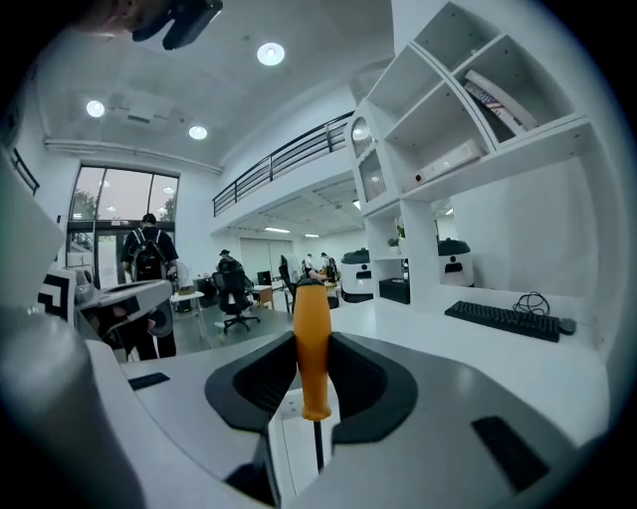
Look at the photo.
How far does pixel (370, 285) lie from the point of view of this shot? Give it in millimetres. That's 1325 millimetres.
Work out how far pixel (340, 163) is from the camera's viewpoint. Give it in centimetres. 224.6 centimetres.
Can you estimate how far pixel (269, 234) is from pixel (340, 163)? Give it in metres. I get 4.357 metres.
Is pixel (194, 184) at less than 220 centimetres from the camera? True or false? False
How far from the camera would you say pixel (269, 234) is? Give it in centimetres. That's 589.2 centimetres.
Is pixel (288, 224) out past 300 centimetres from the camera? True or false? True
